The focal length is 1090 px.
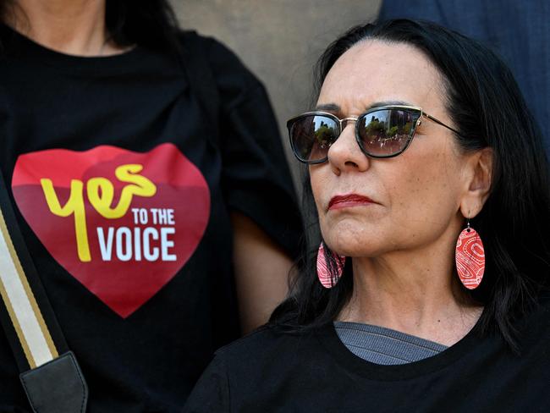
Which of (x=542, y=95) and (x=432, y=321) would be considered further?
(x=542, y=95)

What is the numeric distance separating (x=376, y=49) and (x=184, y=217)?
0.71 m

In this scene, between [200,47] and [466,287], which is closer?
[466,287]

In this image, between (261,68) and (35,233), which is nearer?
(35,233)

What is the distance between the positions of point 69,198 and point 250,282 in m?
0.65

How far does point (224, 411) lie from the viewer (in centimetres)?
243

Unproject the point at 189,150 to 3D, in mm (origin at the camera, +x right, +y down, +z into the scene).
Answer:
(-234, -153, 2955)

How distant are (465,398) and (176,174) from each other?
3.42 feet

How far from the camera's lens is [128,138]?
9.47ft

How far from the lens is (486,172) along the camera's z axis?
8.17ft

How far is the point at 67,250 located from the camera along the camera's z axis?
8.88 ft

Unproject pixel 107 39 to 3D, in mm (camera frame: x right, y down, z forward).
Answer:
(-478, -478, 3109)

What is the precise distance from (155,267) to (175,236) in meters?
0.10

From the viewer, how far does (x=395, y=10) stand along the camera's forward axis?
10.3ft

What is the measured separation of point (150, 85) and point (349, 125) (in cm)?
84

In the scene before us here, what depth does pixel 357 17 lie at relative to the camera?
387cm

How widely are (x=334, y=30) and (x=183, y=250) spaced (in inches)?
51.3

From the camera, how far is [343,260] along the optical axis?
103 inches

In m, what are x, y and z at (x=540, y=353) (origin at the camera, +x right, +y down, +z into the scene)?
(0.56, 0.31, 2.31)

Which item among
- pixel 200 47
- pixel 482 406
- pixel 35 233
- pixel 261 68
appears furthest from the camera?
pixel 261 68

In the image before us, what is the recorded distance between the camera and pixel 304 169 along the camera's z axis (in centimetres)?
281

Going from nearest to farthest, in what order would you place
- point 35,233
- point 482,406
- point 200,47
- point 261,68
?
point 482,406 → point 35,233 → point 200,47 → point 261,68

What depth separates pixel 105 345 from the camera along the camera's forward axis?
8.93ft
